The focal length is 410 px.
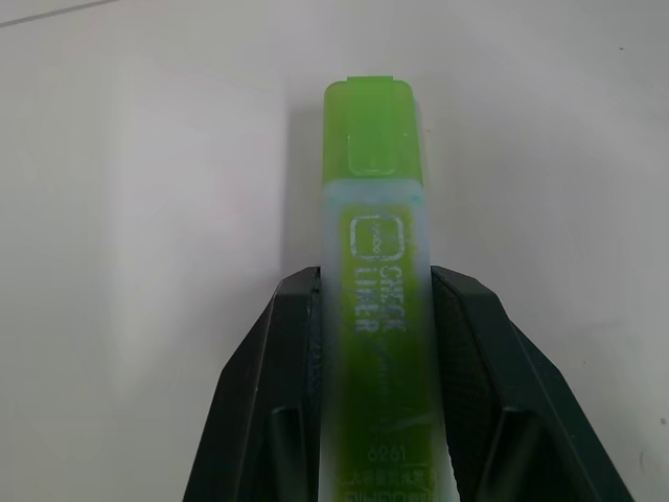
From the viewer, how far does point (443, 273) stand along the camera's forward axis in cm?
8.3

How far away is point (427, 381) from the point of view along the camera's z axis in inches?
3.01

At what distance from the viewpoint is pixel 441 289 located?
78 millimetres

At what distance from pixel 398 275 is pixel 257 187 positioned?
0.05m

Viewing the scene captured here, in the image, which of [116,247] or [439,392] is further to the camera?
[116,247]

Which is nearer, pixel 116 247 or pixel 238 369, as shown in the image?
pixel 238 369

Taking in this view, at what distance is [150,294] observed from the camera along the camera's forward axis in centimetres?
10.6

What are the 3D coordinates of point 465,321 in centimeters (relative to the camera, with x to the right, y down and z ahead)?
(2.2, 1.1, 6.7)

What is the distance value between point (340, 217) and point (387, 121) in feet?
0.09

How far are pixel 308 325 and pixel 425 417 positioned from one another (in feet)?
0.09

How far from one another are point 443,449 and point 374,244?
40 mm

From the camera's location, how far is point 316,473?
6.6cm

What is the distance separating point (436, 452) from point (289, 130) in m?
0.09

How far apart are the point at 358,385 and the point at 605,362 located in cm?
6.3

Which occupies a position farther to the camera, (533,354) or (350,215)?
(350,215)

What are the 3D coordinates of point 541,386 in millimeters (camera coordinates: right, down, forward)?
(31, 20, 60)

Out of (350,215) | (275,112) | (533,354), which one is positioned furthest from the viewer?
(275,112)

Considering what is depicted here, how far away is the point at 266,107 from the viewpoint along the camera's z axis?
0.12 meters

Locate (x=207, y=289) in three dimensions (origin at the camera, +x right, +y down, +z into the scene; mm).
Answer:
(-32, 10, 106)

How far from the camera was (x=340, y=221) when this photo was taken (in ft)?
0.28

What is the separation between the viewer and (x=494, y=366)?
6.1cm

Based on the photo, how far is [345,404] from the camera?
0.250 feet

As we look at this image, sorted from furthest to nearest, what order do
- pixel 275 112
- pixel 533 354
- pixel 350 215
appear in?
1. pixel 275 112
2. pixel 350 215
3. pixel 533 354
